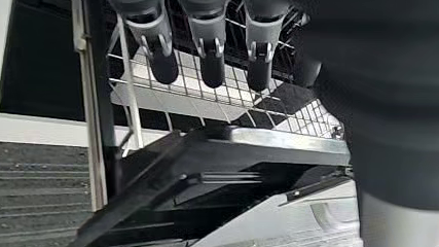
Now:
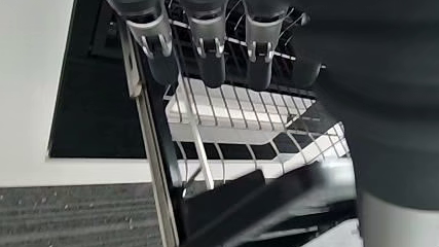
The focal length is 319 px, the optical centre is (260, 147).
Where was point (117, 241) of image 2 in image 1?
[70, 205]
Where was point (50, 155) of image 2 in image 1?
[0, 110]
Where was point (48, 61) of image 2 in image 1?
out of view
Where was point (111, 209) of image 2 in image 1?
[66, 172]
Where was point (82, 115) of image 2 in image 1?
[36, 71]
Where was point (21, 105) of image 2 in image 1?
out of view
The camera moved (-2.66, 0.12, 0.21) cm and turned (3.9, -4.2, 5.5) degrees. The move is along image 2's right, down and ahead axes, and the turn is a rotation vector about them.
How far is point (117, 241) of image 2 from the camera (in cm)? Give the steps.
Same point in image 1: (70, 205)
Lens distortion: small
Without the rotation = (70, 205) rotated by (-3.9, 4.2, -5.5) degrees = (105, 242)
Disparity in x = 105 - 117 = -12 px
Pixels from centre = 105 - 260 = -155 px
Depth = (focal length * move right - pixels from centre * move ahead) / disparity = (319 * (-2.66) - (-155) * 0.21) / (-12) = (-848.54 - (-32.55)) / (-12) = -815.99 / (-12) = 68.0 cm
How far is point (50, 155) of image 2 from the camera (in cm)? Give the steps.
Same point in image 1: (0, 110)
Lens distortion: small
Without the rotation = (0, 110) rotated by (-3.9, 4.2, -5.5) degrees = (36, 156)
Disparity in x = 36 - 50 = -14 px
Pixels from centre = 36 - 260 = -224 px
Depth = (focal length * move right - pixels from centre * move ahead) / disparity = (319 * (-2.66) - (-224) * 0.21) / (-14) = (-848.54 - (-47.04)) / (-14) = -801.5 / (-14) = 57.2 cm
